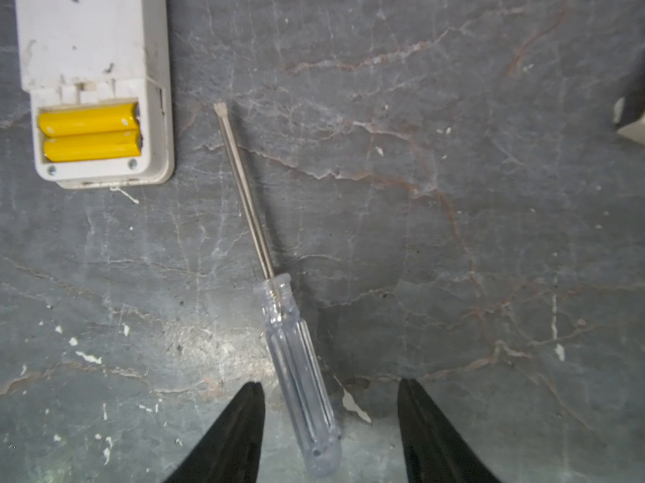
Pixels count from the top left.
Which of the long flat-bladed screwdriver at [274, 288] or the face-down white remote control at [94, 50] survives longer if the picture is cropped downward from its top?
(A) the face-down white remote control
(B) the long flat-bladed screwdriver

(B) the long flat-bladed screwdriver

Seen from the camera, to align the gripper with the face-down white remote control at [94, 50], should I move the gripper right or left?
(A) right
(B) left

(B) left

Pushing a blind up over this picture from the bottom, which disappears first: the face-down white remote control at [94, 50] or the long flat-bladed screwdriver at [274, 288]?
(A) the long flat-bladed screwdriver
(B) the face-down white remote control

(A) the long flat-bladed screwdriver

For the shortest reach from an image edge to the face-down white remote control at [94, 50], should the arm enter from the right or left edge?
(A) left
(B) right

(A) left

